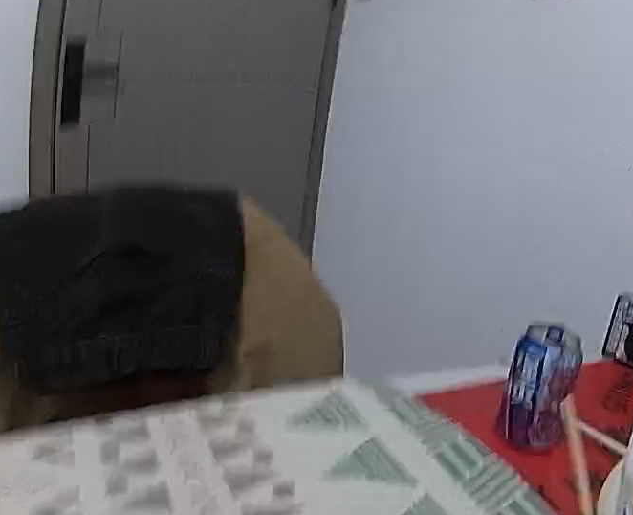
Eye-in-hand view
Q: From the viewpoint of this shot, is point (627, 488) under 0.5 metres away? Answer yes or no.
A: Yes
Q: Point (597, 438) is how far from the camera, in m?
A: 0.509 metres
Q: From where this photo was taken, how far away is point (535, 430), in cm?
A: 50.6 centimetres
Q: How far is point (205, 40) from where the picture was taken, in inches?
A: 62.7 inches
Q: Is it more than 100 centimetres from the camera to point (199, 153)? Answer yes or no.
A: Yes
